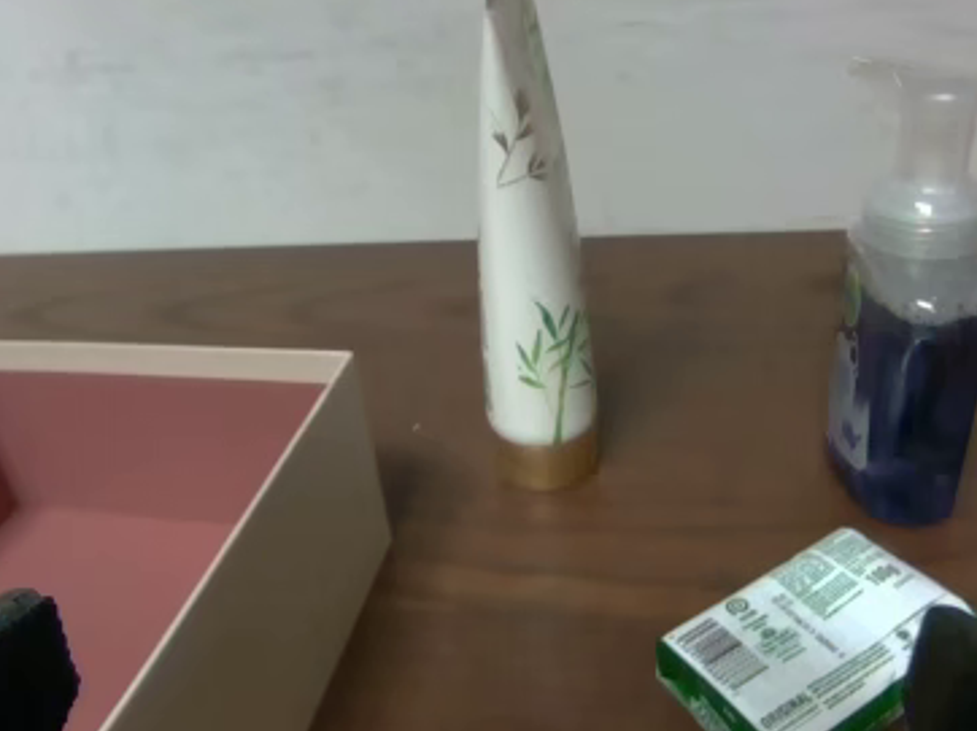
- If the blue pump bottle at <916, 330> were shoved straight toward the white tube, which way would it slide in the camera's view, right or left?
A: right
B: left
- B
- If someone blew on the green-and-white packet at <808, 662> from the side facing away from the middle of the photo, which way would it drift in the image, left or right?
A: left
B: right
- A
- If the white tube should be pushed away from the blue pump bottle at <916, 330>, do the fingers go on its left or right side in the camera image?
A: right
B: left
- A
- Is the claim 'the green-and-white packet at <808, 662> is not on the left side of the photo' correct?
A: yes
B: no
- A
